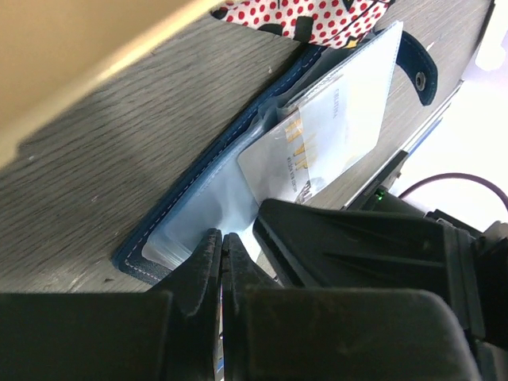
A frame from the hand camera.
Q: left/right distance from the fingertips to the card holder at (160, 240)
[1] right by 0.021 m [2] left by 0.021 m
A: [2]
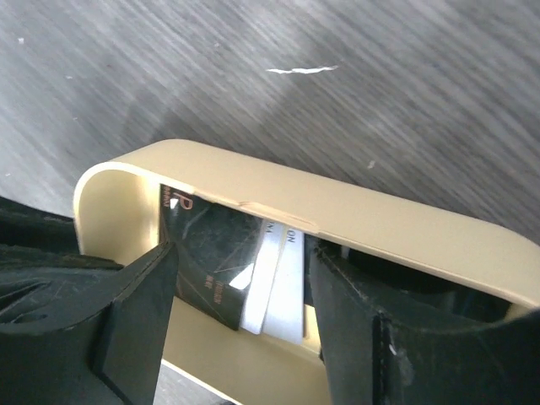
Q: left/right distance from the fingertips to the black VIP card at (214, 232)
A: left by 0.012 m
